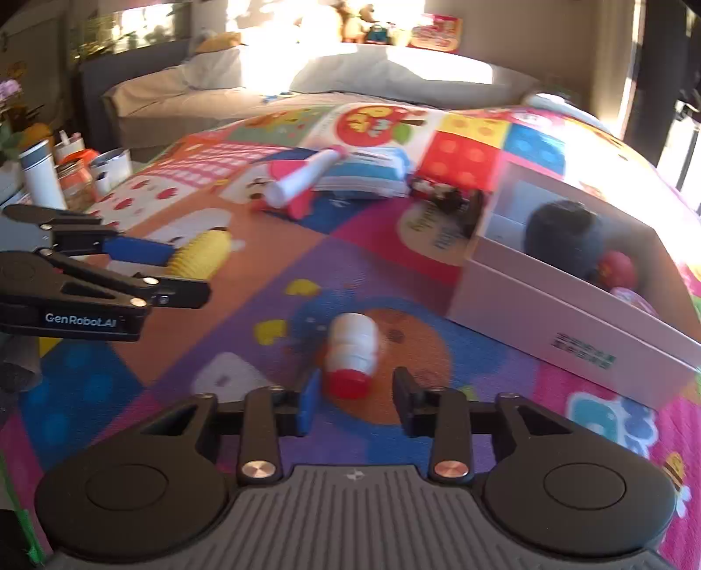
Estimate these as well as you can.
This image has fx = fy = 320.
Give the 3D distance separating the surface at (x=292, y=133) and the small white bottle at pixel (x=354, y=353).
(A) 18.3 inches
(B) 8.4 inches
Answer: A
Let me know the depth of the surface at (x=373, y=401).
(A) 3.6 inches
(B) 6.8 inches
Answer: B
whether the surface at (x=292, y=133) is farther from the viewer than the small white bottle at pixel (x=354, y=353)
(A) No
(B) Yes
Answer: B
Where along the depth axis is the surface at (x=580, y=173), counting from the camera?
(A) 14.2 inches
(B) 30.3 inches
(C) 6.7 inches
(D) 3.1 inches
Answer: A
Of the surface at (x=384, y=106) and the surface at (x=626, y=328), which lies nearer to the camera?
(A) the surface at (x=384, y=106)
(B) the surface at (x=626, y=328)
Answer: B
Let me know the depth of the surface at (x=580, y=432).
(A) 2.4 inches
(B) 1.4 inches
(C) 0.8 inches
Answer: A
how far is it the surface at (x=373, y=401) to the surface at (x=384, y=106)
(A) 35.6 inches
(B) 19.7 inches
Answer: B
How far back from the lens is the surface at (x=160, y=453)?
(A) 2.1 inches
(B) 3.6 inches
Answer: A
